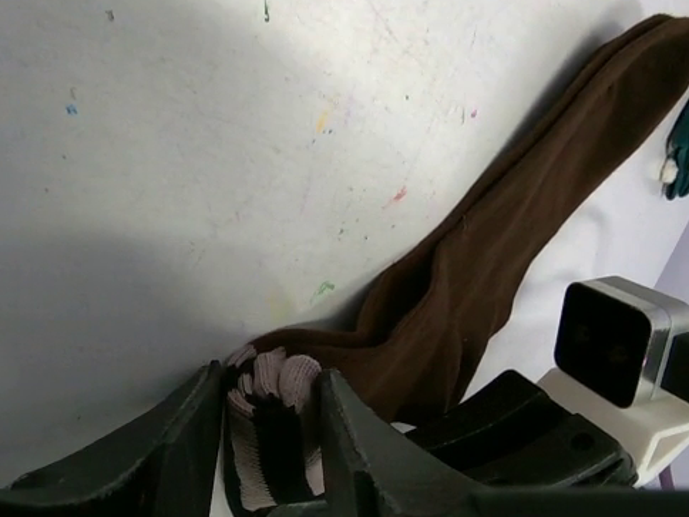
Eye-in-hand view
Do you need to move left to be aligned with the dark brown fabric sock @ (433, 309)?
No
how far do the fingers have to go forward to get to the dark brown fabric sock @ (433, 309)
0.050 metres
